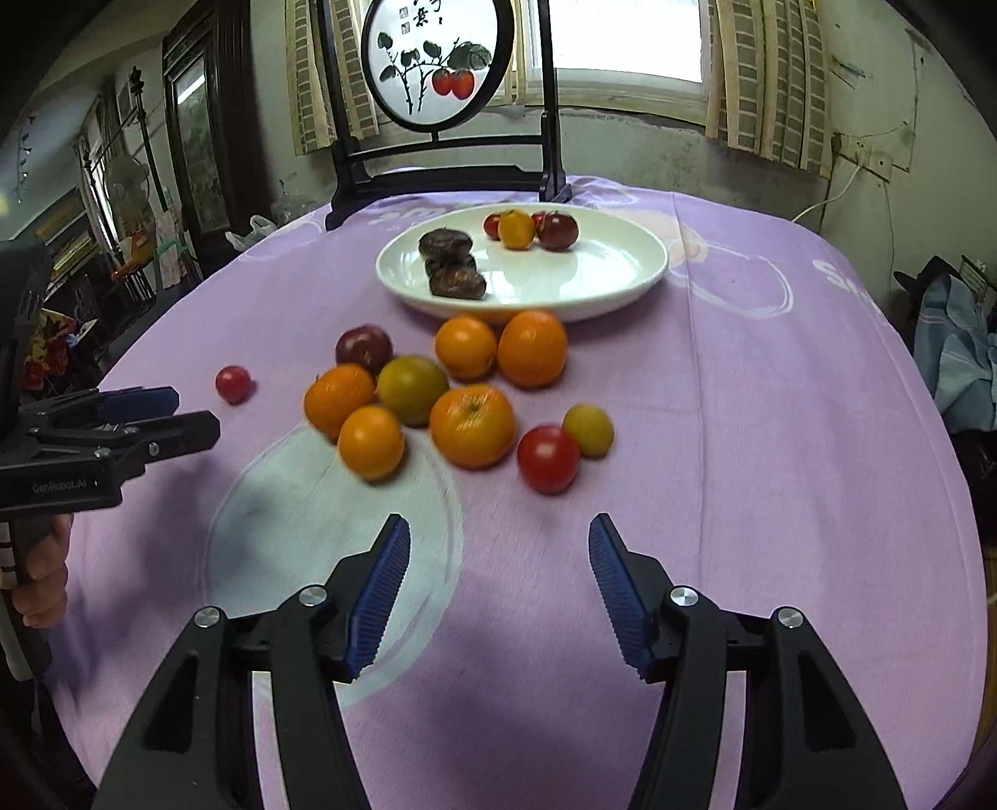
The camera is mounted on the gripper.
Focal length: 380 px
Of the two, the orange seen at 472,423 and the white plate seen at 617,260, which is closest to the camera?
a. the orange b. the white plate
a.

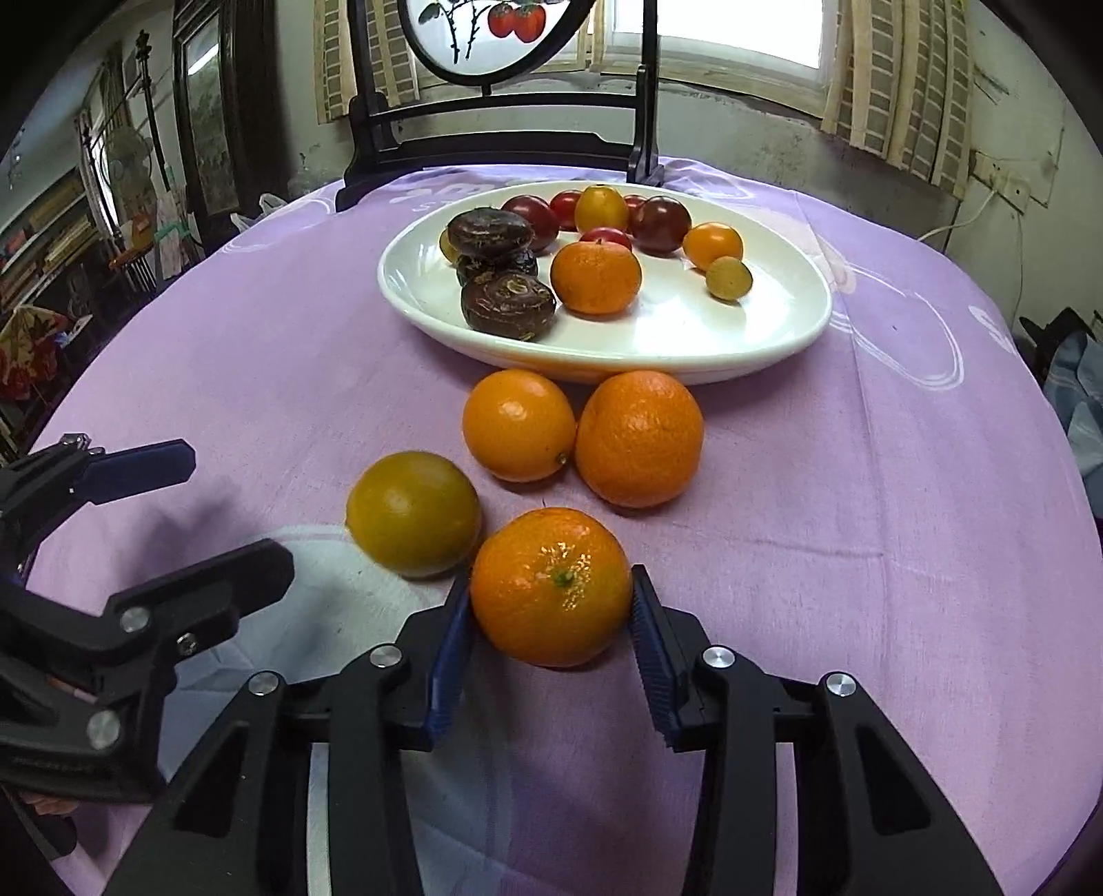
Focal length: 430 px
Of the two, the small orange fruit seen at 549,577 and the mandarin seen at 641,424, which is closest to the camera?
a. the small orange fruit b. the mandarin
a.

